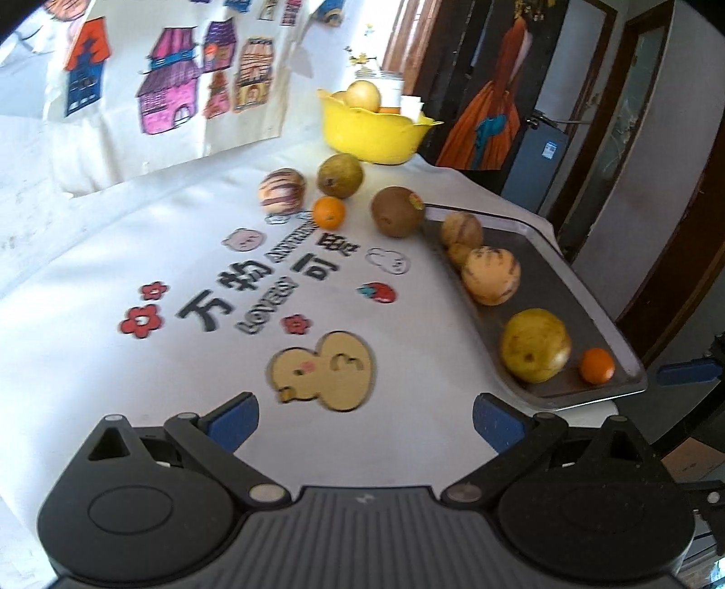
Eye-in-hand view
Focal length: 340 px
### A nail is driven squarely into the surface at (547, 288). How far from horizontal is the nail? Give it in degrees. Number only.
86

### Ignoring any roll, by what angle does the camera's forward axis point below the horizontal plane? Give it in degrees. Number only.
38

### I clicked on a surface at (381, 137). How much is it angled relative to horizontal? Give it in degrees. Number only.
68

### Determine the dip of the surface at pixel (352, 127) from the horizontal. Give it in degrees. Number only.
69

